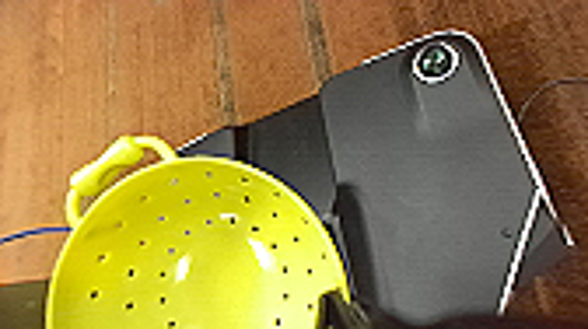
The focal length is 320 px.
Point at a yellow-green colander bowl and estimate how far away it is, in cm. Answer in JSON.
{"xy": [194, 257], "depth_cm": 16.5}
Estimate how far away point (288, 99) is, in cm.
86.9
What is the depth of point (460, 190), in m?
0.389
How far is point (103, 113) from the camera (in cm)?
127.2
